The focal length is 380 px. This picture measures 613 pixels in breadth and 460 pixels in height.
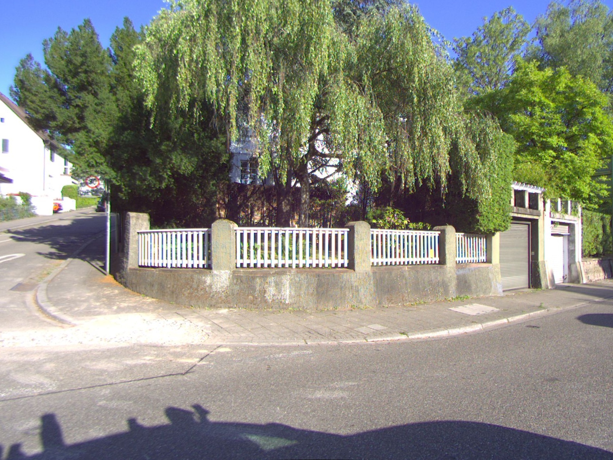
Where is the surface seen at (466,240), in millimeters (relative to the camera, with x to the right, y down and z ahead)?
(4594, 290, 10713)

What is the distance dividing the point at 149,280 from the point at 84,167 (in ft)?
13.2

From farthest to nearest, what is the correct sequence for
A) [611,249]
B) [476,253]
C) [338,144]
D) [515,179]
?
[611,249] → [515,179] → [476,253] → [338,144]

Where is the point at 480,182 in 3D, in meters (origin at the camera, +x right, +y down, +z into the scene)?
(3.77, -0.99, 8.05)

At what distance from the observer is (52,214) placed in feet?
99.6

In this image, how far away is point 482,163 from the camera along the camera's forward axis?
8.57 metres

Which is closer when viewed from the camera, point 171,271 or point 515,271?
point 171,271

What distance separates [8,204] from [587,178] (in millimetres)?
35465

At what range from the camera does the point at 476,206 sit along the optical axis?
398 inches

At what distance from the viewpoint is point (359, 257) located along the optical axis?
26.7 feet

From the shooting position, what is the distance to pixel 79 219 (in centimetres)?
2764

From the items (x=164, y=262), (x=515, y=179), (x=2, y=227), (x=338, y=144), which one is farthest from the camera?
(x=2, y=227)

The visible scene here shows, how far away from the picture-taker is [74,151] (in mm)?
9606

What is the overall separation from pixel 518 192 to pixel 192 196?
10.9 meters

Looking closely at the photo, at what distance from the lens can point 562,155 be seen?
17534 mm

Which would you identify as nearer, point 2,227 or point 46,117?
point 46,117

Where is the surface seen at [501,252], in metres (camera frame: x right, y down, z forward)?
(6.44, 0.73, 12.25)

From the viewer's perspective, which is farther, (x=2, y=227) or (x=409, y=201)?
(x=2, y=227)

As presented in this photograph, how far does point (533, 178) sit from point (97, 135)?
14.2m

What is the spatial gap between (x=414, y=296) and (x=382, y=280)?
3.39 feet

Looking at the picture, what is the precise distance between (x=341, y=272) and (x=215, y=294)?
2.62m

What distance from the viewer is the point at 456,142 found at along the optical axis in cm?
835

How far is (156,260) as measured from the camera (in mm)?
8536
